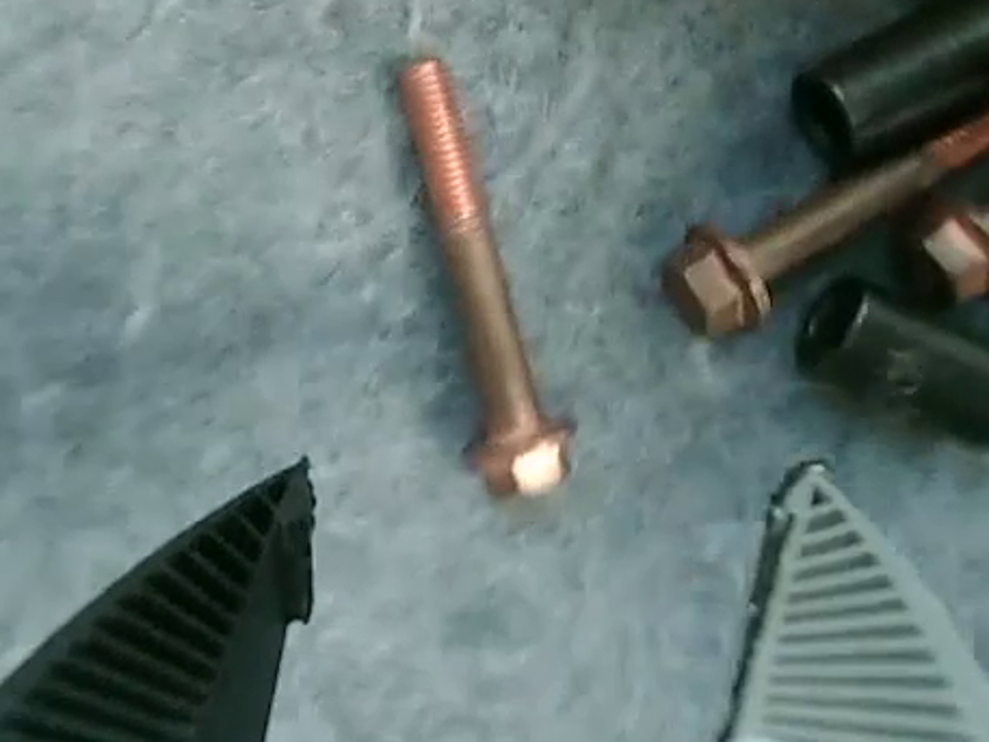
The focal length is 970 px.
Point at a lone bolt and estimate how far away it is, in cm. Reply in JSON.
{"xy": [470, 260], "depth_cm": 16.7}
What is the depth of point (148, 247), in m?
0.175
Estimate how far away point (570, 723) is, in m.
0.182
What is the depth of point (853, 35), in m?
0.171
